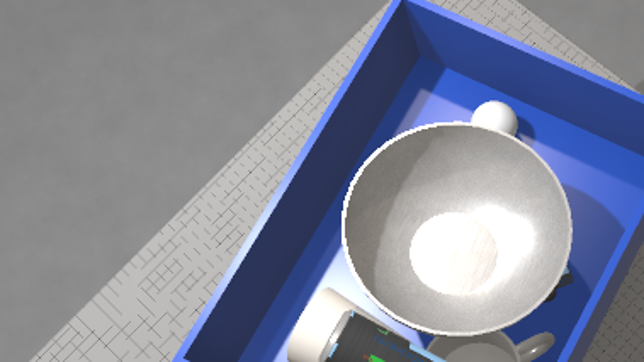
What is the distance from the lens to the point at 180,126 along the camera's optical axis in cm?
207.8

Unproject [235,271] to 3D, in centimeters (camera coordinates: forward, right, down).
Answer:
(97.5, -7.5, 7.9)

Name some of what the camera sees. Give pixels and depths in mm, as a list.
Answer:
- bowl [456,230]: 1003 mm

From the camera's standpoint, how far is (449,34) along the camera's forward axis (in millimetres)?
1052

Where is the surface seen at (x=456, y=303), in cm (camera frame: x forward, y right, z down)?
(97.2, 11.9, 10.9)

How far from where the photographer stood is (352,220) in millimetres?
963

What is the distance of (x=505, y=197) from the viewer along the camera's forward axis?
99.8cm

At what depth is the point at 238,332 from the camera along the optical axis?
1.040m

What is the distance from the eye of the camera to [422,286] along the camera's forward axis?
0.982 metres

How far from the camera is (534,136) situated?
1083mm

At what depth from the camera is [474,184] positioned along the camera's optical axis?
1008 millimetres
